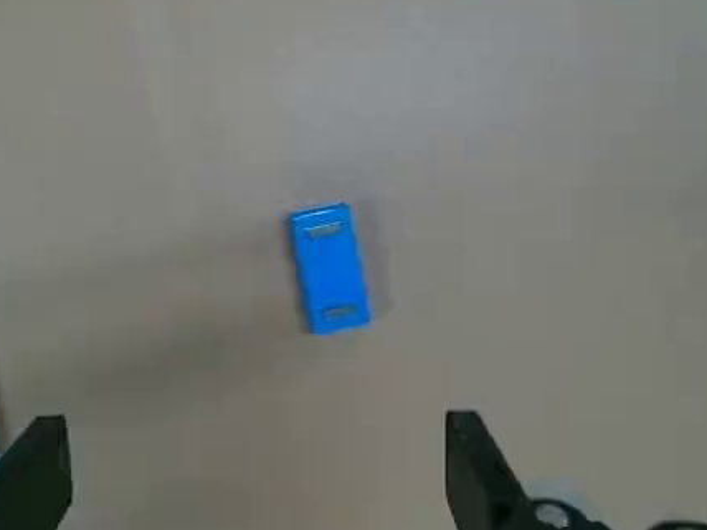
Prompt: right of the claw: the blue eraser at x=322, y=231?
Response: Yes.

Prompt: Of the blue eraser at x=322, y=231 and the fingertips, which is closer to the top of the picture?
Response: The blue eraser at x=322, y=231.

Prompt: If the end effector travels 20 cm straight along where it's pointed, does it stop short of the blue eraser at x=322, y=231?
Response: Yes.

